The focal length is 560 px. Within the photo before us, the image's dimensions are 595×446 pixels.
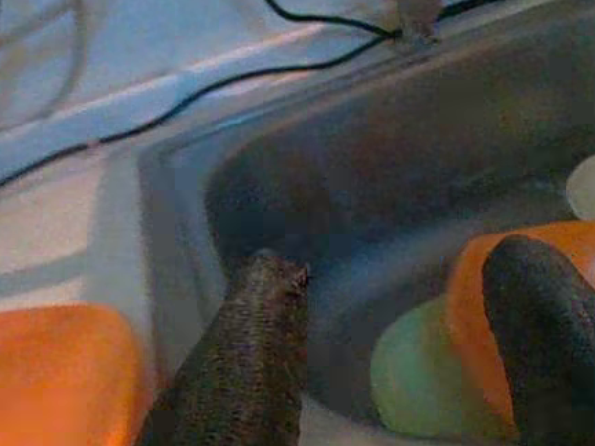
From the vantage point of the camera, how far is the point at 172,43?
484 mm

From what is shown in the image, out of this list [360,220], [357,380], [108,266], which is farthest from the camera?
[360,220]

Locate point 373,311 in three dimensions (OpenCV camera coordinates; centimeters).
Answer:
(6.2, 7.3, 44.9)

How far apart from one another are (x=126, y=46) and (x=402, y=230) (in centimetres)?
27.8

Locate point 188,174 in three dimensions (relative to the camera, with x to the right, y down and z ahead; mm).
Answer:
(-74, -32, 390)

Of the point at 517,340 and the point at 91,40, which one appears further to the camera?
the point at 91,40

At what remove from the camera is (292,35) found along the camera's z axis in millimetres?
499

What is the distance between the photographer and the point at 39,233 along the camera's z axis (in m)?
0.375

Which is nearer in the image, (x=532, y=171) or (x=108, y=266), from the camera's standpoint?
(x=108, y=266)

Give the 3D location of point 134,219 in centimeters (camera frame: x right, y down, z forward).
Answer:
(-9.8, -0.1, 34.8)

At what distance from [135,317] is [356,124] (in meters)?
0.258

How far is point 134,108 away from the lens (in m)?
0.486

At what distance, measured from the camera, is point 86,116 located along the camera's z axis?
18.81 inches

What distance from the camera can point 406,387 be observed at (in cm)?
37.6

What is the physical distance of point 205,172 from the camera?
38.6 centimetres

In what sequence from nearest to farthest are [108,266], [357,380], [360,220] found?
[108,266] → [357,380] → [360,220]

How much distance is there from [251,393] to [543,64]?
48.8 cm

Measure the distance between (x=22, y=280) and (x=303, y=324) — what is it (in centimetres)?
27.9

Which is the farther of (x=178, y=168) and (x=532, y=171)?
(x=532, y=171)

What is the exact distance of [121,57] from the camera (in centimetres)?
47.8

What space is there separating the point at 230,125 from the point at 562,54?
29.4 centimetres

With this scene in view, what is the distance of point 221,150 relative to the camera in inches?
16.18

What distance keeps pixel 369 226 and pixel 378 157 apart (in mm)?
60
